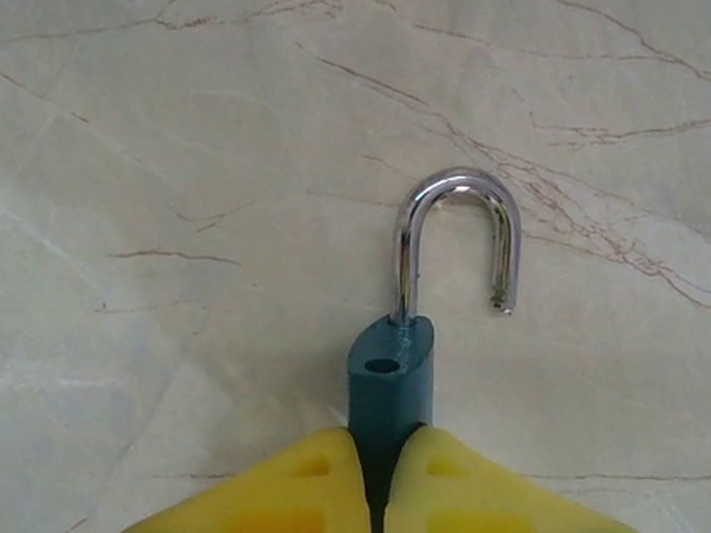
Work out how far point (96, 89) is from the camera's viewpoint. (in meters) Tell me briefly.
Approximately 0.095 m.
Please determine how far apart point (180, 174) and point (463, 126) are. (in meters) Answer in a sentence.
The distance is about 0.044 m.
From the camera, how far is point (463, 126), in meters? Tell me briefly.
Somewhere near 0.103 m.
Find the distance between point (24, 237) and the camera. (in meters) Tell me briefly.
0.099 m.
the depth at point (479, 46), in meters? Tell me briefly.
Close to 0.100 m.
Can you tell how far point (180, 174) is from the camera, in meters? Tell me briefly.
0.099 m from the camera.
